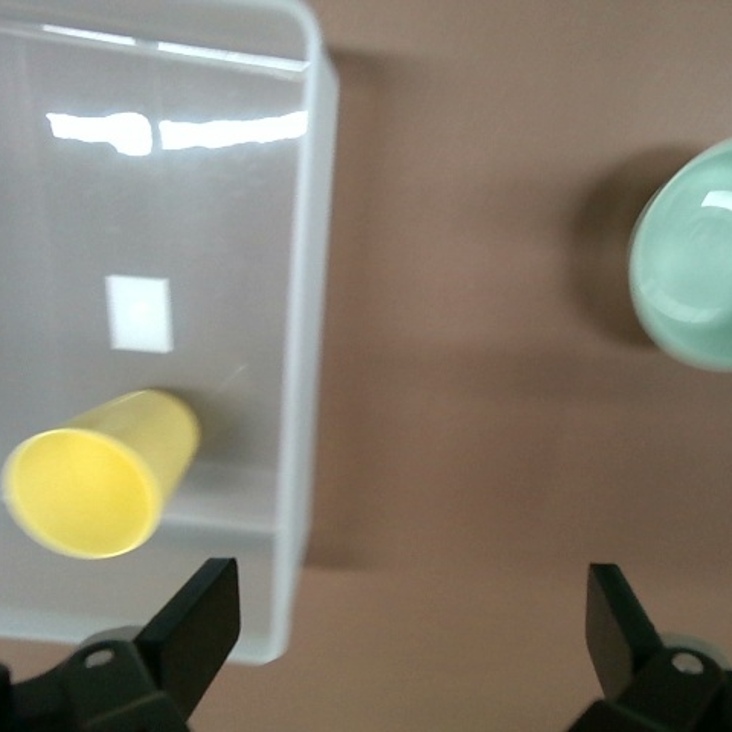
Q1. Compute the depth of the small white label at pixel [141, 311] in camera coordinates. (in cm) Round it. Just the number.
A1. 36

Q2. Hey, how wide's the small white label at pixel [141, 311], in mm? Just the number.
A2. 39

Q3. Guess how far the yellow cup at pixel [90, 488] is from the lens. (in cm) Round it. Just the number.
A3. 33

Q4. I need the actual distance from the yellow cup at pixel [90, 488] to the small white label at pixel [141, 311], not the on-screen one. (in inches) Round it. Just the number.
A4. 4

